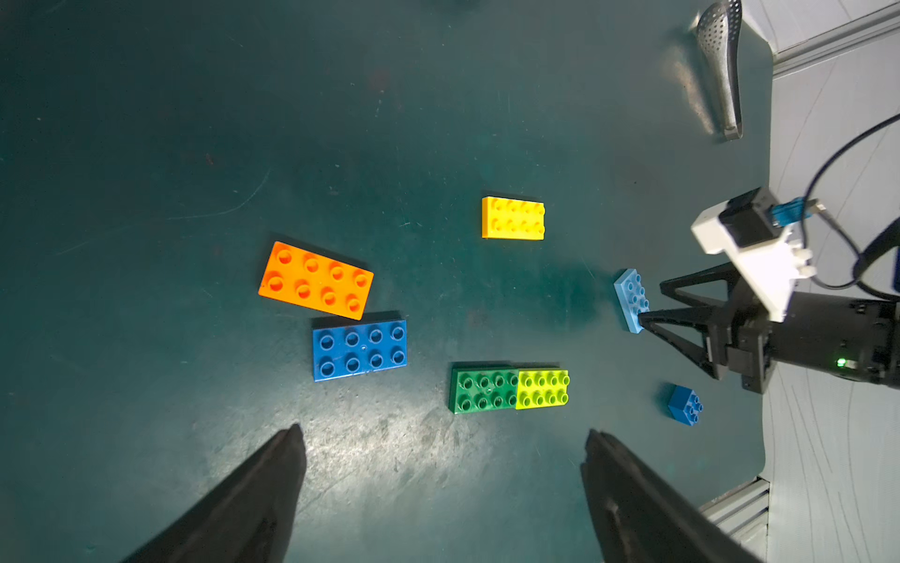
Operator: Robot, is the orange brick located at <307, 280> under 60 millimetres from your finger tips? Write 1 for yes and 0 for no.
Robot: 0
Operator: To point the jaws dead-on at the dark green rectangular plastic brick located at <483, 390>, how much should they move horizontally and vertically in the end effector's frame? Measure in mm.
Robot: 30 millimetres to the right; 109 millimetres down.
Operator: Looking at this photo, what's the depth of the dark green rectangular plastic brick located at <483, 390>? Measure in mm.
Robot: 261 millimetres.
